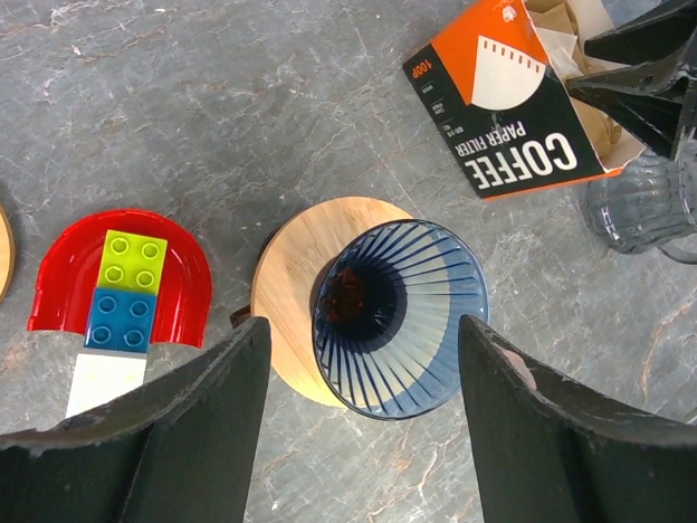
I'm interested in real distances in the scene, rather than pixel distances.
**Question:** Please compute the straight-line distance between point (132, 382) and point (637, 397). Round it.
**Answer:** approx. 49 centimetres

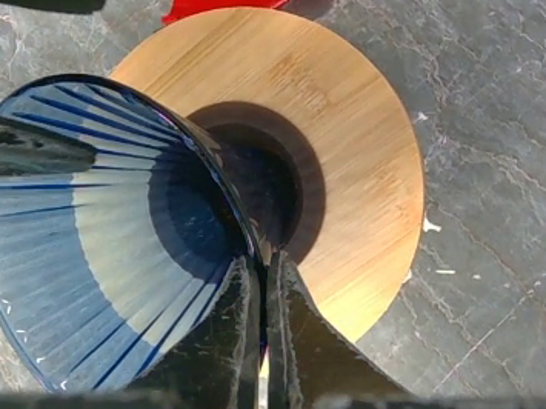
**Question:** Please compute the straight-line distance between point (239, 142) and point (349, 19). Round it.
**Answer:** approx. 11 centimetres

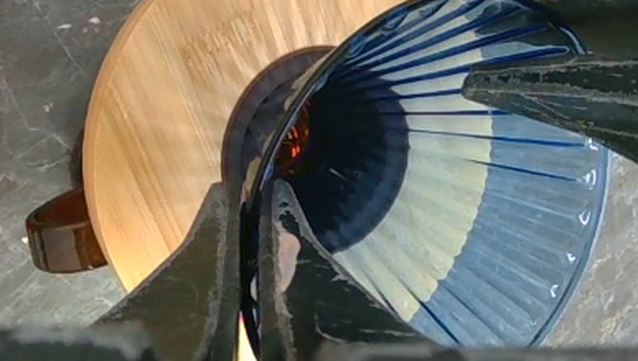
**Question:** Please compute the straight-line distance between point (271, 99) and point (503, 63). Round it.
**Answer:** approx. 5 centimetres

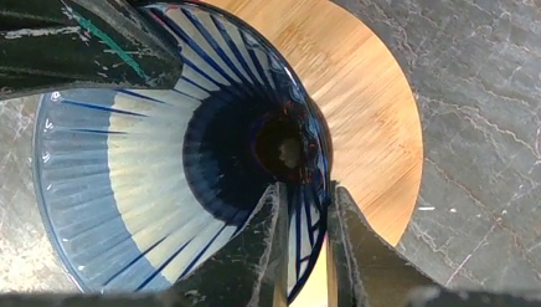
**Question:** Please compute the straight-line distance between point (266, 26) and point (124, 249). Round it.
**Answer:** approx. 9 centimetres

